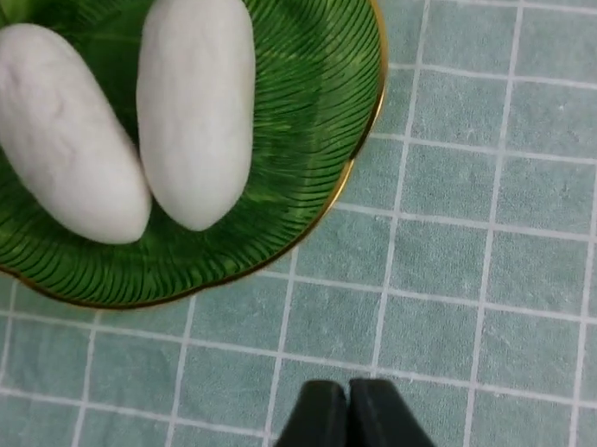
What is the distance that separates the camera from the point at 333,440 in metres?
0.094

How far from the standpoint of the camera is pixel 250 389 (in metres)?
0.391

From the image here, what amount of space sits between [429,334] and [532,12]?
0.176 m

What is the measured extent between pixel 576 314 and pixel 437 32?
161mm

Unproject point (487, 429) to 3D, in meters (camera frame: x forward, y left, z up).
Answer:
(0.371, -0.090, -0.098)

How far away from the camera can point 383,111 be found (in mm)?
408

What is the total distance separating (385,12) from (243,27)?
8.1 centimetres

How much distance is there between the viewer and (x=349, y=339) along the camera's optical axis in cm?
38.9

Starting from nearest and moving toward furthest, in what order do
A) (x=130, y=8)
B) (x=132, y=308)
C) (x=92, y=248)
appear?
(x=132, y=308)
(x=92, y=248)
(x=130, y=8)

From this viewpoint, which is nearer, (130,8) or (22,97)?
(22,97)

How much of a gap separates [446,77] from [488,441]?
184 millimetres

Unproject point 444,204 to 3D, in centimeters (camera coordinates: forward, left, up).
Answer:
(39.5, -7.4, 0.9)

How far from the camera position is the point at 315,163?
0.394m

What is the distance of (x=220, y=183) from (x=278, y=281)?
5.9cm

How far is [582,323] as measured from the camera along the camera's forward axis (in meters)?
0.373

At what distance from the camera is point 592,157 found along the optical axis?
1.272 feet

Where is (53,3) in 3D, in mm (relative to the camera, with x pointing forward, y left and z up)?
(443, 136, 123)

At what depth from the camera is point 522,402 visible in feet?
1.216

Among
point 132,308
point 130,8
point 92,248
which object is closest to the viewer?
point 132,308

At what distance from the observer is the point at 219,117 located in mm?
375

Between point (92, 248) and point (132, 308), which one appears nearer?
point (132, 308)

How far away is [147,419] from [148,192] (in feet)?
0.375
